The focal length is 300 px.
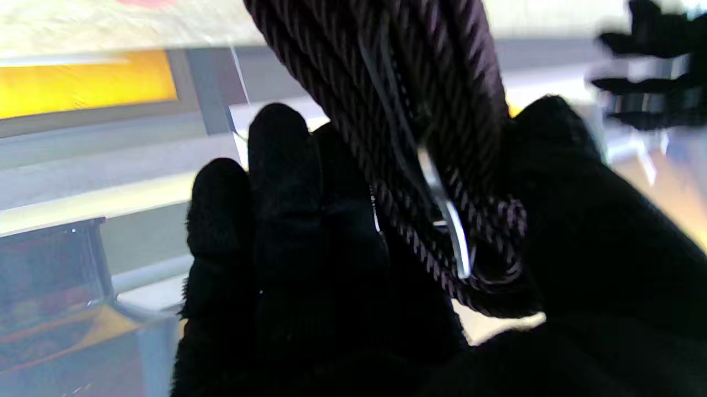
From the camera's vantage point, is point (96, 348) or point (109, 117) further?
point (109, 117)

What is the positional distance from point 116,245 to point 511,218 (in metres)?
0.353

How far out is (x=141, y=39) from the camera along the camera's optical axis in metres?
0.320

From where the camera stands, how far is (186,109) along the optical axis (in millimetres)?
343

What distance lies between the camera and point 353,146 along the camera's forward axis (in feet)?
0.276

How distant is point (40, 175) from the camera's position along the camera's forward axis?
284 millimetres

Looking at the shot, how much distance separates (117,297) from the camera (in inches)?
11.32

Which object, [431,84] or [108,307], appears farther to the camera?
[108,307]

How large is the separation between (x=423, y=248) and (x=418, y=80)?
0.156 ft

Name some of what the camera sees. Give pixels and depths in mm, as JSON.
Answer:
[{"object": "rolled belt", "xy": [420, 138], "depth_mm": 77}]

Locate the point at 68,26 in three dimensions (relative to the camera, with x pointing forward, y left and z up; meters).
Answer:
(0.273, 0.263, 0.159)

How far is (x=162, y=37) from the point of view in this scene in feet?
1.068

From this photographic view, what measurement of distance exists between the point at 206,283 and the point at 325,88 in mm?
63

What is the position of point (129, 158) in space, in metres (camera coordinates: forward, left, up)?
(0.313, 0.234, 0.042)

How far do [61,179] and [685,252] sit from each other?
1.367 feet

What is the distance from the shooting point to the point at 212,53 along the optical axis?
0.370 m

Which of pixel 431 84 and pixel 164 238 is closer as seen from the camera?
pixel 431 84

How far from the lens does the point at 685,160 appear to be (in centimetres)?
71.9
